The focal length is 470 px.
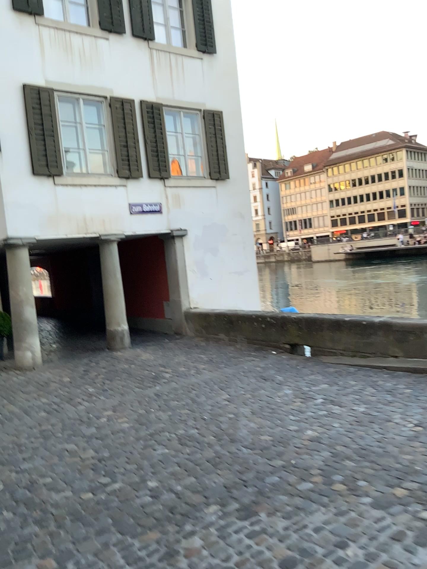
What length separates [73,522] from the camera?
285 centimetres

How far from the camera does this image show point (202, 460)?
360 cm

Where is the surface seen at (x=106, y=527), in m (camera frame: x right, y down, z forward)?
(-0.62, 1.46, 2.77)

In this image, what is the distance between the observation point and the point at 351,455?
11.4 ft

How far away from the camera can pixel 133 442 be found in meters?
4.10

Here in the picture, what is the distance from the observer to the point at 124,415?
483cm

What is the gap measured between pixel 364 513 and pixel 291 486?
20.6 inches

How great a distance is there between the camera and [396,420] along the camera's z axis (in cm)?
412

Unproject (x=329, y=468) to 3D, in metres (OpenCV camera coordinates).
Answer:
(0.81, 1.32, 3.27)

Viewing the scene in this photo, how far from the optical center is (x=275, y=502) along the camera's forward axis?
2.88 metres

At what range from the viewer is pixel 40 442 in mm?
4309

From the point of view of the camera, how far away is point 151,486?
322cm

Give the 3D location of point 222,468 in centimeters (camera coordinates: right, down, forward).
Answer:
(7, 138, 341)

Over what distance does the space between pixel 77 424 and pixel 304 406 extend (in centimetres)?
226
